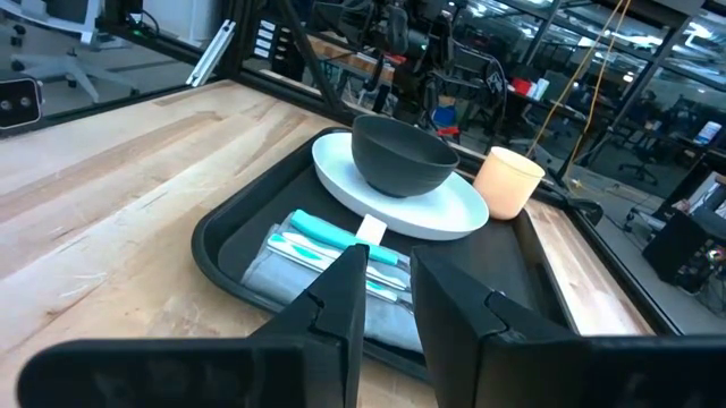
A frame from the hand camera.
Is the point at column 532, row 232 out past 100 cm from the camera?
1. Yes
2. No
2. No
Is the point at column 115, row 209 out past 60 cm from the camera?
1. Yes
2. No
2. No
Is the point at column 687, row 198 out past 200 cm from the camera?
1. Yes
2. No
1. Yes
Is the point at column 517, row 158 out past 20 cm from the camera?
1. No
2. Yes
2. Yes
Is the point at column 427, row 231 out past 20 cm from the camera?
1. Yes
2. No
1. Yes
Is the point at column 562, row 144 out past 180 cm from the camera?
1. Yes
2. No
1. Yes
